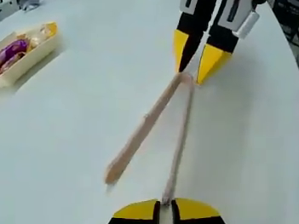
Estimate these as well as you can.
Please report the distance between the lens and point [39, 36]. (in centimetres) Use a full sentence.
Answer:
From the viewpoint of this photo, point [39, 36] is 24.5 centimetres away.
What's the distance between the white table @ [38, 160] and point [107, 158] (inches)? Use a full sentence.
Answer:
From the white table @ [38, 160] to point [107, 158] it is 2.7 inches.
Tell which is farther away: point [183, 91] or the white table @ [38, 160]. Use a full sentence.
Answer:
When point [183, 91] and the white table @ [38, 160] are compared by camera distance, the farther is point [183, 91].
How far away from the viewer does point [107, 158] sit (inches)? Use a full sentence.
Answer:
The depth of point [107, 158] is 5.6 inches.
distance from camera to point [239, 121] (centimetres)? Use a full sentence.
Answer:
From the lens, point [239, 121] is about 16.6 centimetres away.
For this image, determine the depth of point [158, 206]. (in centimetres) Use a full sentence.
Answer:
Measured from the camera, point [158, 206] is 10.1 centimetres away.
